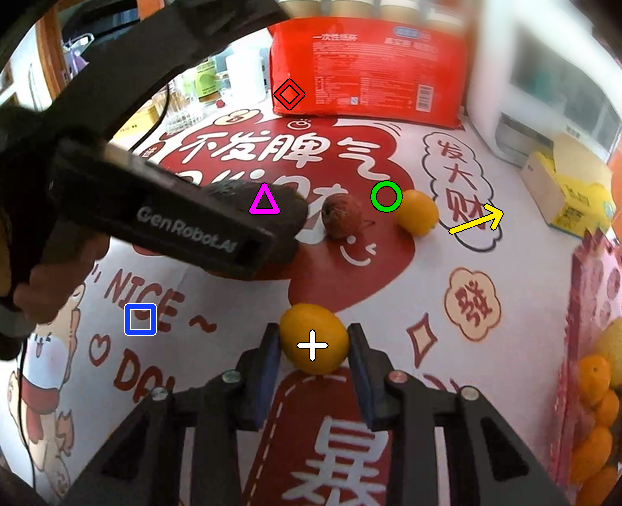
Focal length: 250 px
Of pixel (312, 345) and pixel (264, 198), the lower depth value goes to pixel (312, 345).
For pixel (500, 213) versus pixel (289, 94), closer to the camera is pixel (500, 213).
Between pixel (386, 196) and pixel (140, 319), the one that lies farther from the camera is pixel (386, 196).
